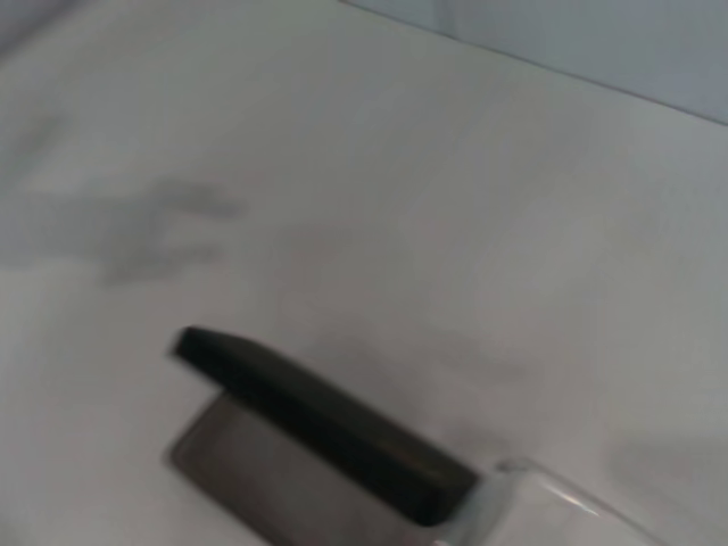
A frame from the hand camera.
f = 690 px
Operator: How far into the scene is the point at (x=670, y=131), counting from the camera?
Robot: Depth: 19 inches.
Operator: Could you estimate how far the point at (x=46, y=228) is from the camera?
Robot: About 22 inches from the camera.
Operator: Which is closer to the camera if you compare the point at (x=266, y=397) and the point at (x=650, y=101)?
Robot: The point at (x=266, y=397).
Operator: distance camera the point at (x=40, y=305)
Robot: Somewhere near 20 inches.
